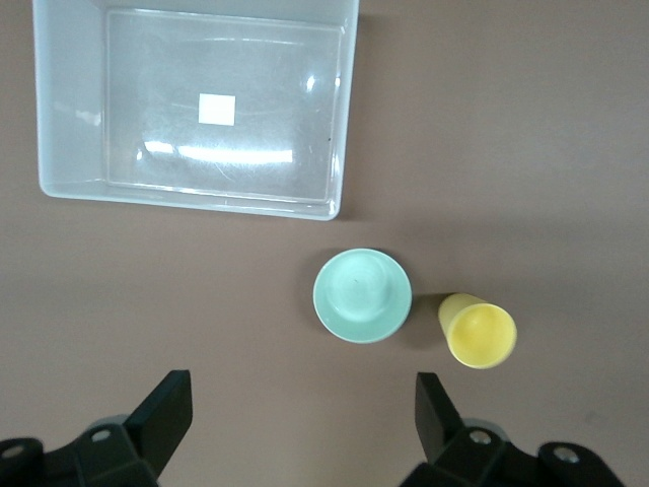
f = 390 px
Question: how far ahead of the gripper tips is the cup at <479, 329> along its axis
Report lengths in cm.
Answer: 31.9

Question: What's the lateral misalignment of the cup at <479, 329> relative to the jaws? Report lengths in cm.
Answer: right: 19.8

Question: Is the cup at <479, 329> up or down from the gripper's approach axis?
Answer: down

